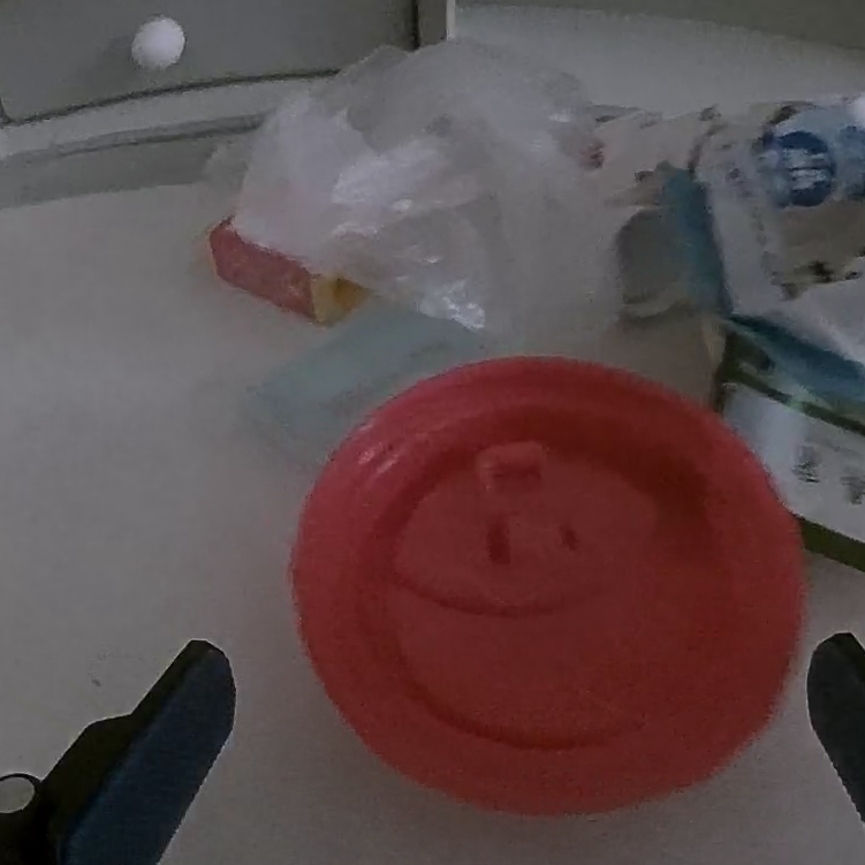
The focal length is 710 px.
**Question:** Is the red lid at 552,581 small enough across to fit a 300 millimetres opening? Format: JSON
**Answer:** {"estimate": true}

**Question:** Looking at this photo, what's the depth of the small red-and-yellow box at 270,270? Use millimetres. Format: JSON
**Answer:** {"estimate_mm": 207}

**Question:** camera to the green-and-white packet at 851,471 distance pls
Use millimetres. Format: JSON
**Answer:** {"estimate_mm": 170}

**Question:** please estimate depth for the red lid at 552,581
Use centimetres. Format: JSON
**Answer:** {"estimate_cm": 15.8}

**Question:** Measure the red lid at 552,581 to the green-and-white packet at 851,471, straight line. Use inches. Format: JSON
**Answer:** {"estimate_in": 3.3}

